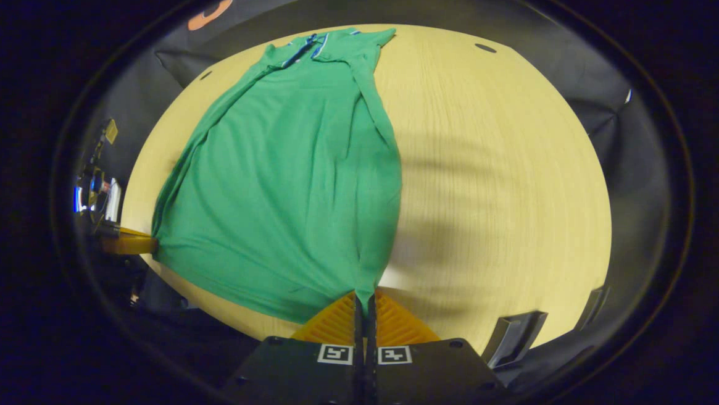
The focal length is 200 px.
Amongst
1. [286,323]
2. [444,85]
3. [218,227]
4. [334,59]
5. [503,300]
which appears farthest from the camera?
[334,59]

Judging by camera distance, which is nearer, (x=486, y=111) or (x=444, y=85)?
(x=486, y=111)

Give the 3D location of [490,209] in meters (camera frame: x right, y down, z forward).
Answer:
(0.111, 0.006, 0.141)

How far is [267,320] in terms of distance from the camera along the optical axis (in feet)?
0.450

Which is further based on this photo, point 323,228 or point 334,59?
point 334,59

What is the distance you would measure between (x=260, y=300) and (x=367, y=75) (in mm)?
308

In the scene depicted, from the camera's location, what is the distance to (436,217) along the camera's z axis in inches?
5.77

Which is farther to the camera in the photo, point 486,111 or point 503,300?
point 486,111

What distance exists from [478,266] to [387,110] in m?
0.190

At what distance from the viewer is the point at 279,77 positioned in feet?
0.777

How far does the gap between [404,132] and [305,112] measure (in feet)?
0.375

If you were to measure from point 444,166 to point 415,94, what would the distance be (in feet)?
0.366

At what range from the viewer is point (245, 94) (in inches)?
9.10

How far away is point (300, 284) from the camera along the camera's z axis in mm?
143

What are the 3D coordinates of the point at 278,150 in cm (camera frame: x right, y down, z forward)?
(-8.3, -5.9, 18.3)

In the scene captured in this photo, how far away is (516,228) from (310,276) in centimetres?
18.1

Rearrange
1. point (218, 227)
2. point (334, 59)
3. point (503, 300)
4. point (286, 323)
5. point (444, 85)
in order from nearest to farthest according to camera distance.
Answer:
point (503, 300) → point (286, 323) → point (218, 227) → point (444, 85) → point (334, 59)

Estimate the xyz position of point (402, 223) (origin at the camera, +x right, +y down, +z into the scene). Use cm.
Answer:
(3.3, 1.8, 15.0)

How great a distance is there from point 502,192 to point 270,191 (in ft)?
0.691

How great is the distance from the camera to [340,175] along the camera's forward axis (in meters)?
0.164

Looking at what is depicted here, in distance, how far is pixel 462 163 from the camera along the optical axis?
15.7cm

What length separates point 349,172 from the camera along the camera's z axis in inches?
6.48

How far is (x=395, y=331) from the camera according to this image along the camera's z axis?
0.083 meters
